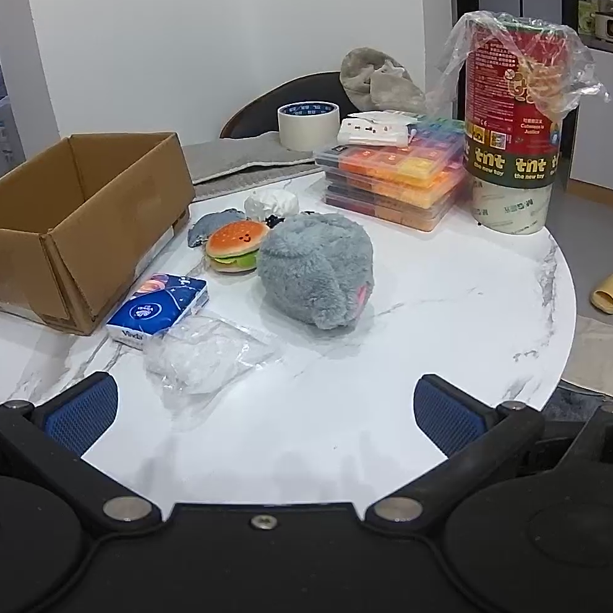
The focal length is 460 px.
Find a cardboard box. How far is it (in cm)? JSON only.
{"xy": [54, 244], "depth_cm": 30.0}
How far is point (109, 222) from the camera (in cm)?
35.0
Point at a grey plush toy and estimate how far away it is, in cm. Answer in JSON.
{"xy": [315, 260], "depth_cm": 29.7}
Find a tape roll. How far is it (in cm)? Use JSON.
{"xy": [308, 126], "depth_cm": 58.3}
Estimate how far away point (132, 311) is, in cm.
33.4
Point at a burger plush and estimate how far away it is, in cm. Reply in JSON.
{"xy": [232, 246], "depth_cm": 38.4}
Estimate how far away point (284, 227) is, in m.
0.324
